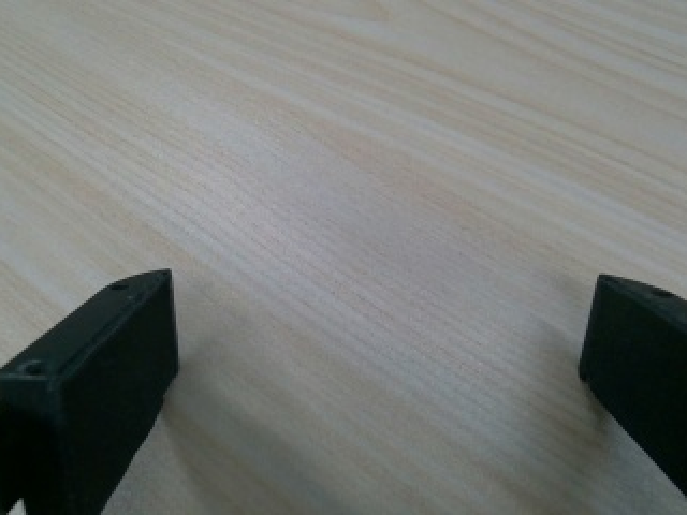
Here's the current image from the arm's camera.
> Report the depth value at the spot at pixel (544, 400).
About 0.100 meters
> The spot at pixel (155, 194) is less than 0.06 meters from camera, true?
No
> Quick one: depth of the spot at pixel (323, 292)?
About 0.111 meters
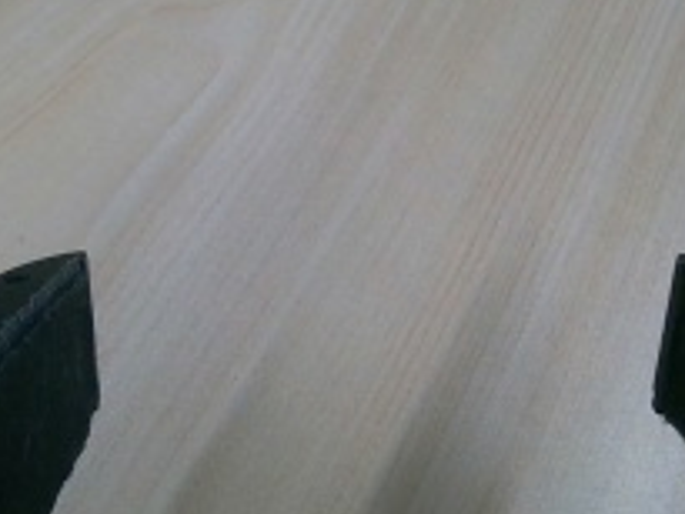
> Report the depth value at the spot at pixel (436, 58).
About 0.179 meters
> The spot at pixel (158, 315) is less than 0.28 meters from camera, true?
Yes
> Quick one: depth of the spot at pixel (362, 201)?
About 0.158 meters
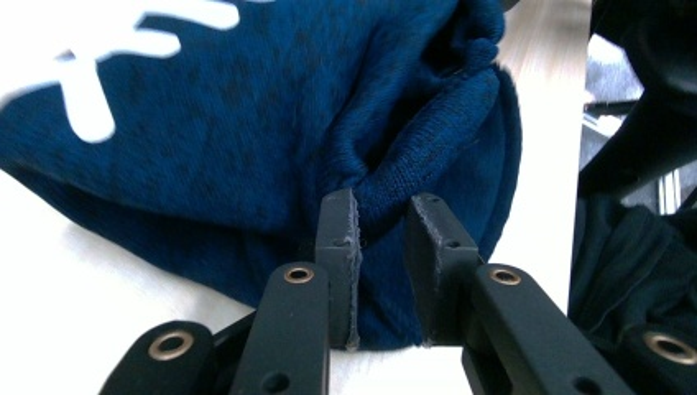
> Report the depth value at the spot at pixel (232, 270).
About 0.126 meters
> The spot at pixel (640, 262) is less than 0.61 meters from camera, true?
Yes
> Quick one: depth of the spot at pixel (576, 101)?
About 0.237 meters
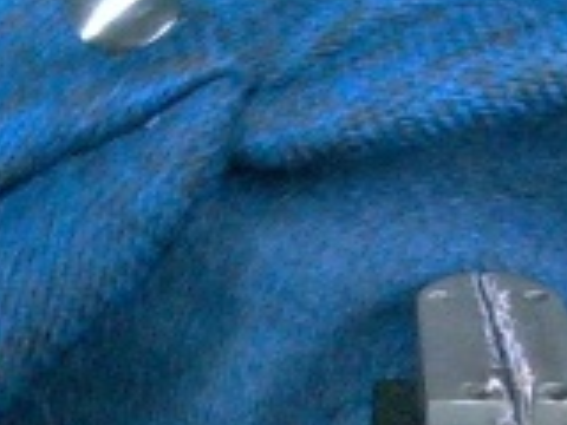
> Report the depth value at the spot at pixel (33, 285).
About 0.097 meters
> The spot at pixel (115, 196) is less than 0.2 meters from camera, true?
Yes
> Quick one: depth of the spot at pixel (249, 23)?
About 0.109 meters
